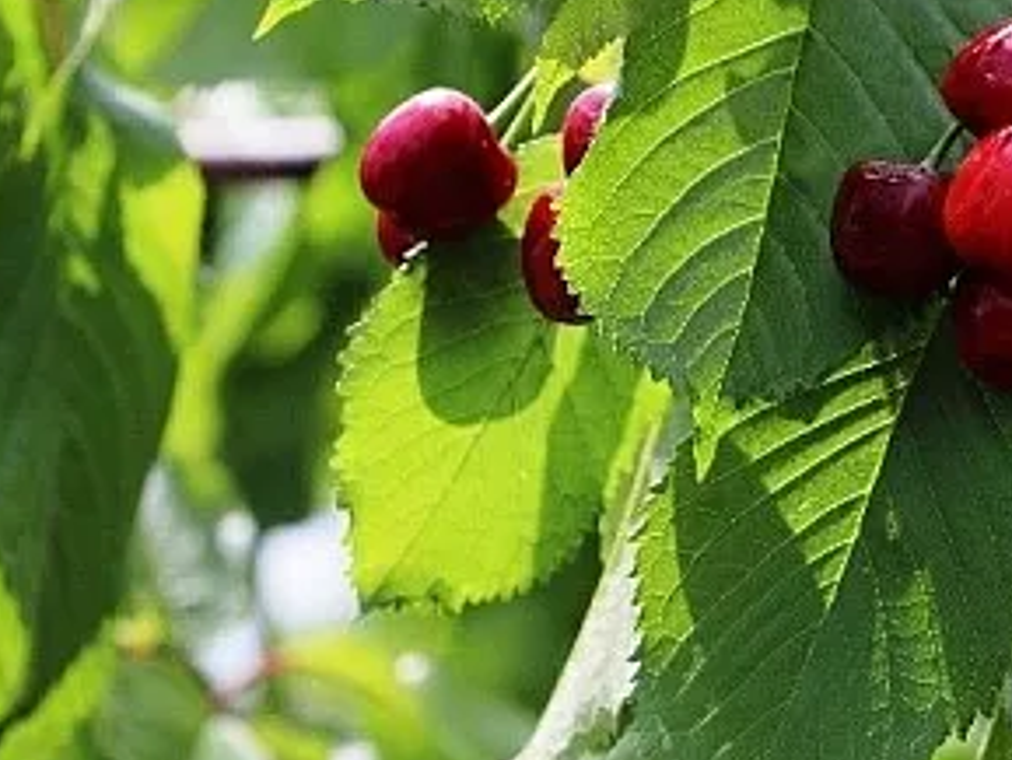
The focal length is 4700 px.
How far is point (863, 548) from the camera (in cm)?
62.1
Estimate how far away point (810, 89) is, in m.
0.632
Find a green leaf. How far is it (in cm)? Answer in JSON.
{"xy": [786, 110], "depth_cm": 62.9}
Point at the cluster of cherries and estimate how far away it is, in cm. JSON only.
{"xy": [470, 183], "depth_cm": 68.8}
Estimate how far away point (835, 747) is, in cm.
61.1
